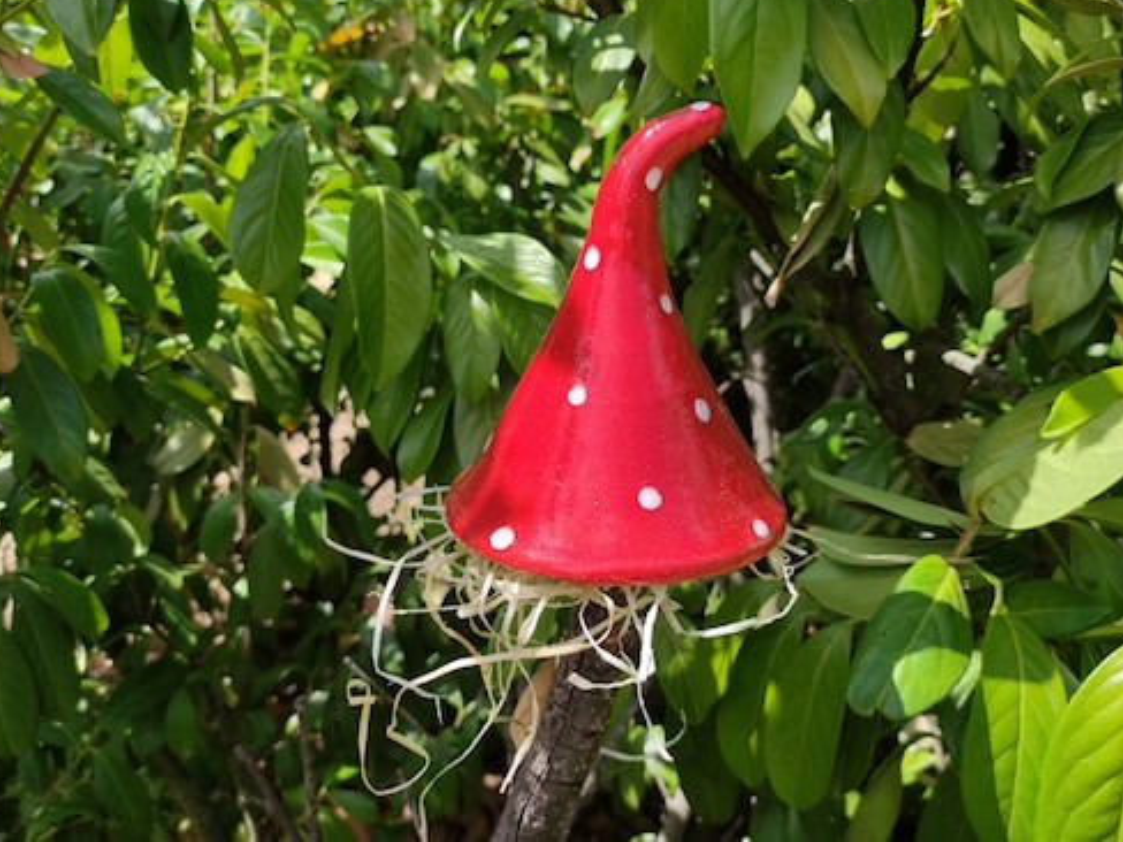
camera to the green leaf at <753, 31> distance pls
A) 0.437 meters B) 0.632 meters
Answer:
B
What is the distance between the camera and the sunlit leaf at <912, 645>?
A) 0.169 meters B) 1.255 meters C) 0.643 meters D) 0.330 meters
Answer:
C
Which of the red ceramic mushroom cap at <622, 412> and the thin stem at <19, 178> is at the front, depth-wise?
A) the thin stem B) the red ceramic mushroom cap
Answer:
B
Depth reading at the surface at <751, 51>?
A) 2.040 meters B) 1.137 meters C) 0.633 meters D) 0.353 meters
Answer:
C
